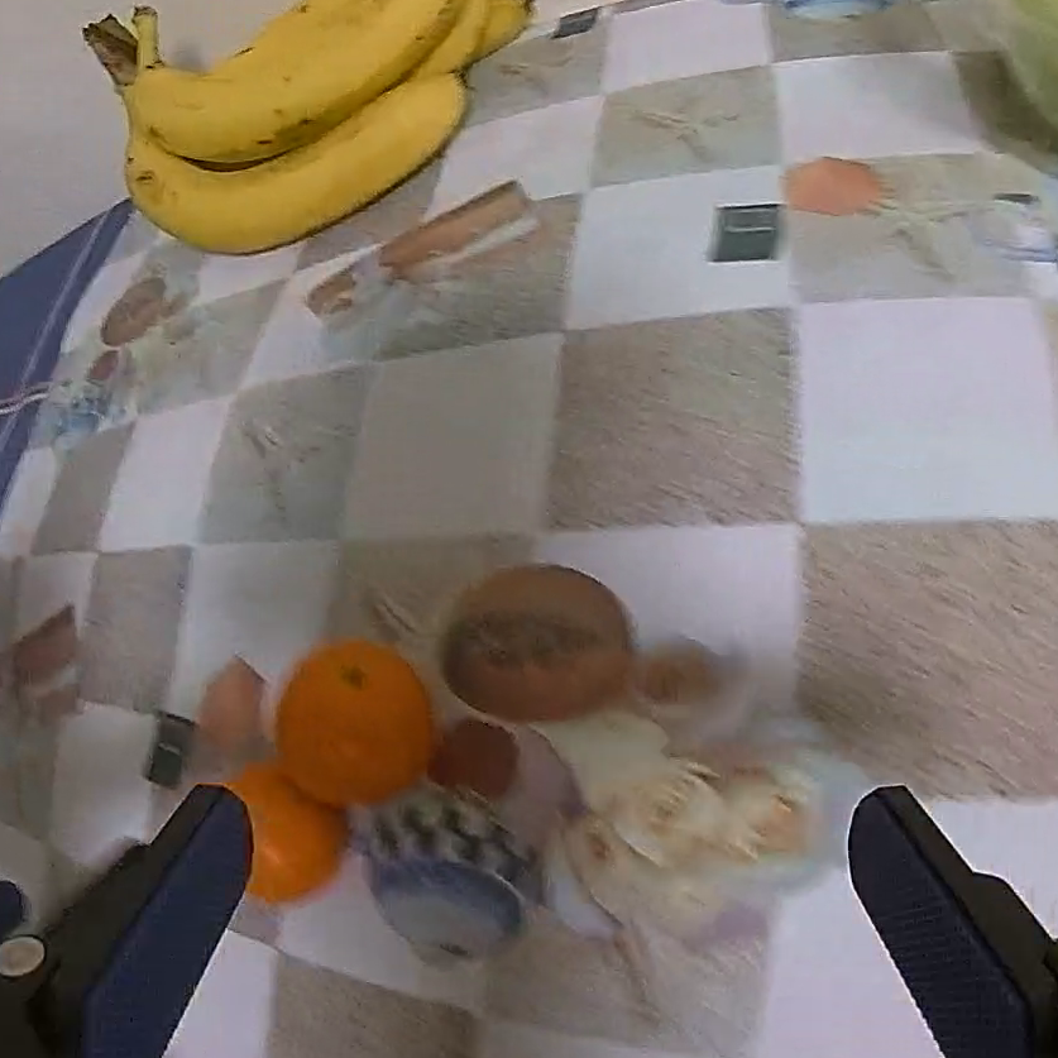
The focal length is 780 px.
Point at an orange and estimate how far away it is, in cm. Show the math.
Pixel: (355, 723)
Opposite edges: (341, 641), (365, 803)
Apparent size = √((365 − 341)² + (803 − 641)²) = 164 px
Physical size ≈ 3.9 cm
Distance from the camera = focal length × physical size / apparent size = 780 × 3.9 / 164 = 18.5 cm
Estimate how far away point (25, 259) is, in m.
0.477
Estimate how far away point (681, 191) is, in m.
0.220
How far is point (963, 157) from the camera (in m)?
0.184
